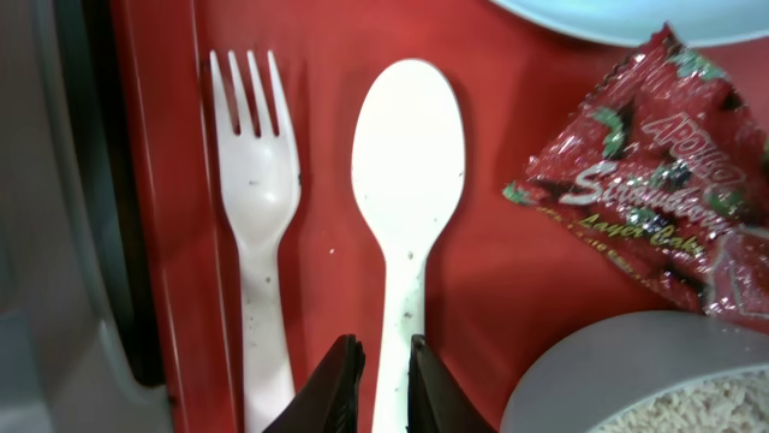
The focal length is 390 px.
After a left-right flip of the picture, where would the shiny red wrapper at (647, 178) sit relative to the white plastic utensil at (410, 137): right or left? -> left
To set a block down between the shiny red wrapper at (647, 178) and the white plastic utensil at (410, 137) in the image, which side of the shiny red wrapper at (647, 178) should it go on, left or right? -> left
